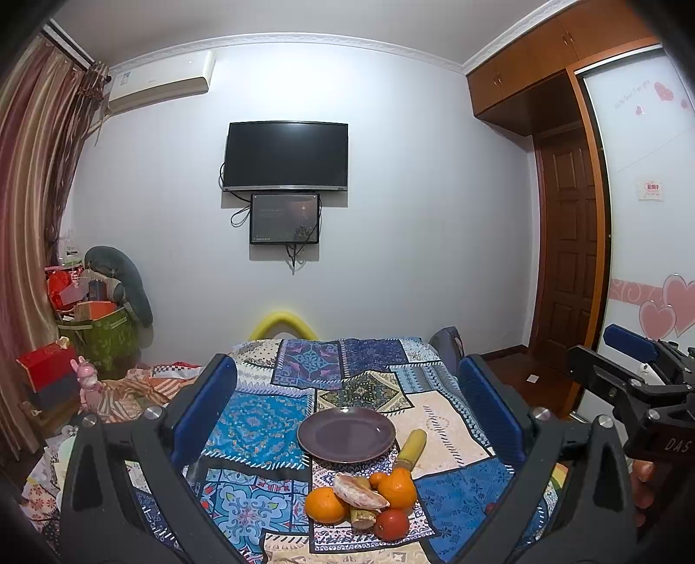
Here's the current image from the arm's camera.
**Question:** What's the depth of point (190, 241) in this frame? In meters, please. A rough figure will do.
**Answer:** 1.36 m

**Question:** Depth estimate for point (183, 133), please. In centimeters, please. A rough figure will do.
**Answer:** 125 cm

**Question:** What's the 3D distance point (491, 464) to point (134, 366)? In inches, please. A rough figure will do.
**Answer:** 75 in

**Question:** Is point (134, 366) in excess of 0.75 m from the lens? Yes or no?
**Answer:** yes

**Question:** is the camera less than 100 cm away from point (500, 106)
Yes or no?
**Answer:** no

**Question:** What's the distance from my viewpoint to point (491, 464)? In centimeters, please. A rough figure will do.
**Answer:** 35 cm

